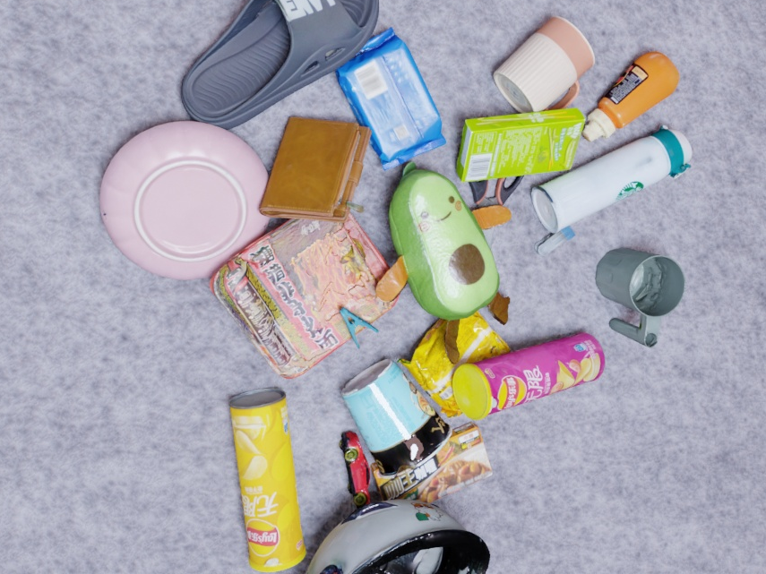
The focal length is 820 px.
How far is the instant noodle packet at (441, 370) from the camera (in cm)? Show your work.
Edges: (487, 321), (425, 392)
Physical size across the view ~ 12.3 cm
Size in the image = sqrt((487 - 425)**2 + (392 - 321)**2) = 94 px
Distance = focal length * physical size / size in the image = 820 * 12.3 / 94 = 107.3 cm
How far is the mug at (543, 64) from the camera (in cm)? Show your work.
Edges: (511, 105), (583, 34)
Physical size across the view ~ 13.1 cm
Size in the image = sqrt((583 - 511)**2 + (105 - 34)**2) = 101 px
Distance = focal length * physical size / size in the image = 820 * 13.1 / 101 = 106.4 cm
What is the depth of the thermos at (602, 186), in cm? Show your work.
Edges: (536, 214), (689, 141)
Physical size across the view ~ 22.9 cm
Size in the image = sqrt((689 - 536)**2 + (214 - 141)**2) = 170 px
Distance = focal length * physical size / size in the image = 820 * 22.9 / 170 = 110.5 cm
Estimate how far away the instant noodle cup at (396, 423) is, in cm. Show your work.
Edges: (359, 373), (424, 459)
Physical size across the view ~ 13.7 cm
Size in the image = sqrt((424 - 359)**2 + (459 - 373)**2) = 108 px
Distance = focal length * physical size / size in the image = 820 * 13.7 / 108 = 104.0 cm
